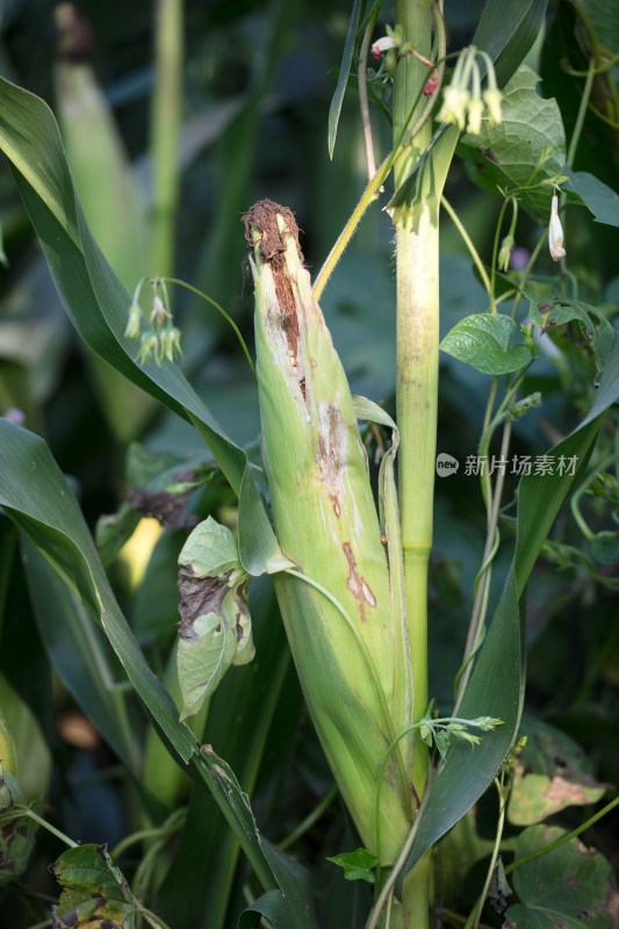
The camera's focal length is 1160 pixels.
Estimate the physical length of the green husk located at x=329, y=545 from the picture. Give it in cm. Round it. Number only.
24
